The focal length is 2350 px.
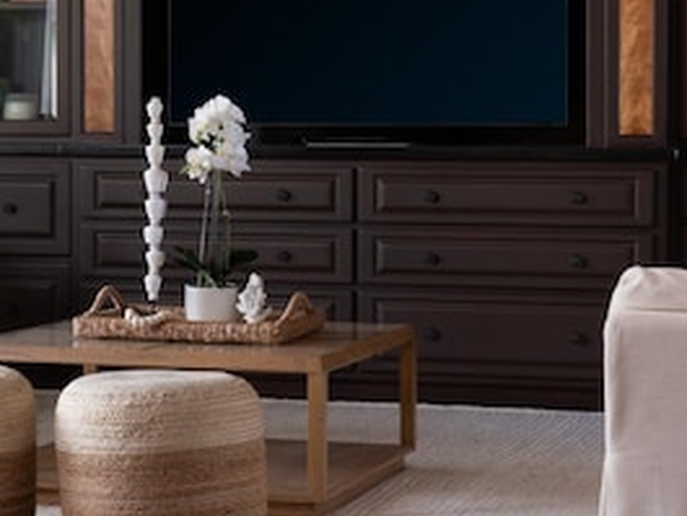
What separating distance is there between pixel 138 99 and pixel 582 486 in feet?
7.58

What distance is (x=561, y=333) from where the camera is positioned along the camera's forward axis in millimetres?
7261

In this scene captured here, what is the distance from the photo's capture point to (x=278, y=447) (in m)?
6.14

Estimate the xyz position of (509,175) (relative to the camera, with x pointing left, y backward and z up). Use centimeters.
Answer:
(-51, -724, 26)

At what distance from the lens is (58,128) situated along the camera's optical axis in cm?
761

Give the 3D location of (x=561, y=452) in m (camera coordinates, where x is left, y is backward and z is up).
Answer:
(-0.59, -6.42, -0.52)

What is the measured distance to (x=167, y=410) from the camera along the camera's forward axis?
4.62m

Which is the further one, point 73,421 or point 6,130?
point 6,130

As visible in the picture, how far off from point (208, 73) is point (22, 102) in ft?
2.04

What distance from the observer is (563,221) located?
7221 mm

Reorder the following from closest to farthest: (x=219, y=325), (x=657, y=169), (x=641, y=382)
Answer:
(x=641, y=382) < (x=219, y=325) < (x=657, y=169)

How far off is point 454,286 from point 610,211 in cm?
53

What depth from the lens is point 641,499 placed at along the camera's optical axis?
4.46m

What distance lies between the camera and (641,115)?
7.21 meters

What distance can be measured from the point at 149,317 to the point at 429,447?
1109mm

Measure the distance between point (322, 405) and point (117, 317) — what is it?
685mm

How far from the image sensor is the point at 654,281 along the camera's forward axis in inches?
177

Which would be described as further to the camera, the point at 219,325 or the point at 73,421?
the point at 219,325

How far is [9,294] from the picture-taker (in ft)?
25.2

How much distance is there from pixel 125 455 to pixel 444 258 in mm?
2819

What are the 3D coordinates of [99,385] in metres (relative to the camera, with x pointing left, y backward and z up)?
(0.49, -4.74, -0.26)

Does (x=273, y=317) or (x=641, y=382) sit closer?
(x=641, y=382)

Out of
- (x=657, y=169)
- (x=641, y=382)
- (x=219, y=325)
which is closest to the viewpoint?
(x=641, y=382)
